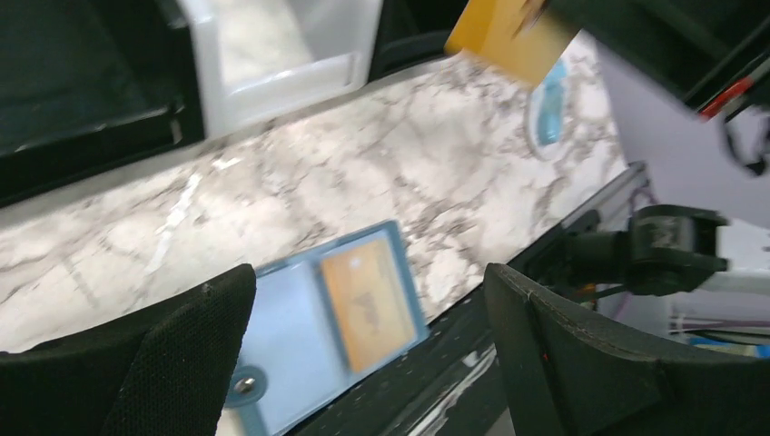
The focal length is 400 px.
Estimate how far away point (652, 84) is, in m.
0.18
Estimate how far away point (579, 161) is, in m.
0.55
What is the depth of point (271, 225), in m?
0.26
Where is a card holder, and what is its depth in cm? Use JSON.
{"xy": [338, 320], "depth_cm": 27.7}
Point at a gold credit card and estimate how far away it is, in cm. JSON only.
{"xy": [370, 306], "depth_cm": 29.3}
